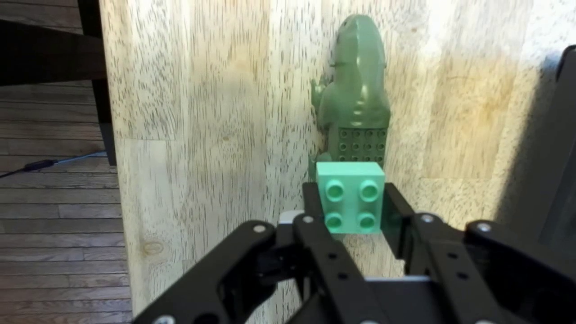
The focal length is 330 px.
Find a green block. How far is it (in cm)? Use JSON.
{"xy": [348, 180], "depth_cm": 15.9}
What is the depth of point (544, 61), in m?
0.255
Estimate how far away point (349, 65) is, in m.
0.192
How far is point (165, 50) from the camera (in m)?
0.221
